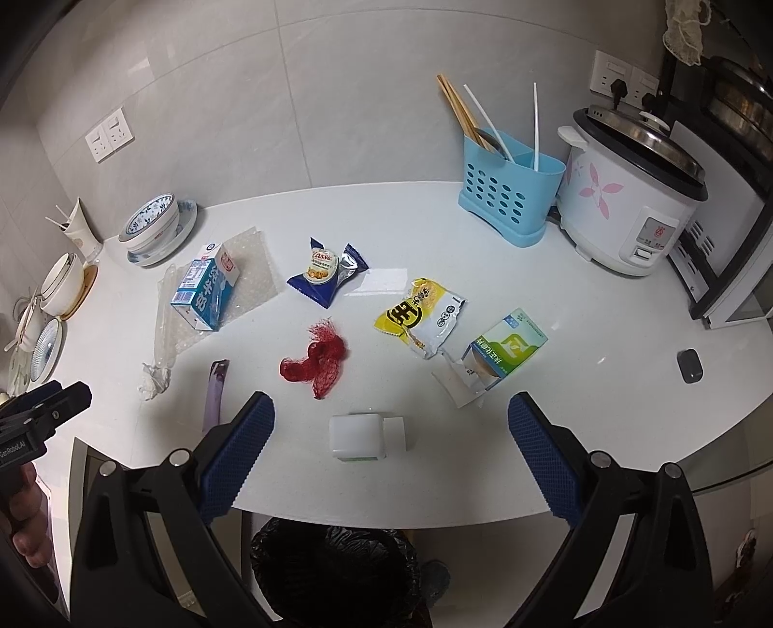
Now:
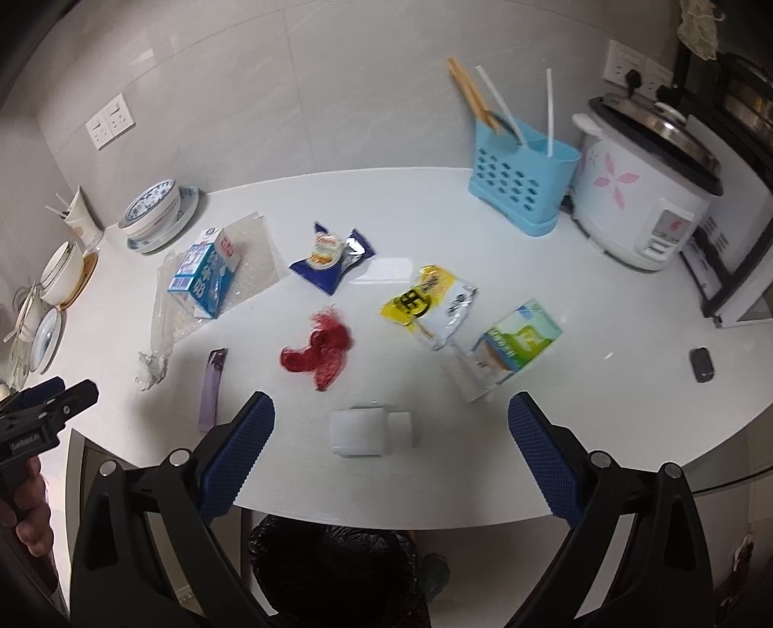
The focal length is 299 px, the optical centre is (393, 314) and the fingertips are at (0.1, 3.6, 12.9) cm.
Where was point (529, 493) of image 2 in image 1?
[524, 494]
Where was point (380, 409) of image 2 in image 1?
[375, 415]
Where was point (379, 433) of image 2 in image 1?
[375, 437]
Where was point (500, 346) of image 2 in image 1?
[487, 353]
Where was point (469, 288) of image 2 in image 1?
[458, 299]
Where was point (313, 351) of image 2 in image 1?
[311, 361]
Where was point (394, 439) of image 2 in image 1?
[389, 443]
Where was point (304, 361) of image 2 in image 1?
[302, 371]
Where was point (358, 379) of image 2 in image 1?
[354, 387]
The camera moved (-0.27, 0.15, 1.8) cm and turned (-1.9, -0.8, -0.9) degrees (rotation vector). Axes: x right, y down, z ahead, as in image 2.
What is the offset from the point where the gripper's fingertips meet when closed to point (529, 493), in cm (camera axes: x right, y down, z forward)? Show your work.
Match in image 1: (524, 494)
Lens distortion: too large to triangulate
Estimated depth ≈ 22.2 cm
Right of the camera ≈ 12.7 cm
Down from the camera ≈ 16.8 cm
Offset = (right, down, depth) - fingertips = (12.7, 16.8, 22.2) - (0.1, 3.6, 12.9) = (12.6, 13.2, 9.3) cm
Is that point where the fingertips would close? no
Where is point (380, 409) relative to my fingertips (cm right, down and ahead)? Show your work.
Match in image 1: (375, 415)
Lens distortion: small
Without the rotation = (375, 415) rotated by (1.9, 0.8, 0.9) degrees = (378, 404)
Disparity in y = 404 - 409 = -5 px, too small to triangulate
Estimated depth ≈ 24.2 cm
Right of the camera ≈ -1.1 cm
Down from the camera ≈ 7.9 cm
Offset = (right, down, depth) - fingertips = (-1.1, 7.9, 24.2) - (0.1, 3.6, 12.9) = (-1.2, 4.3, 11.3) cm
Is that point where the fingertips would close? no
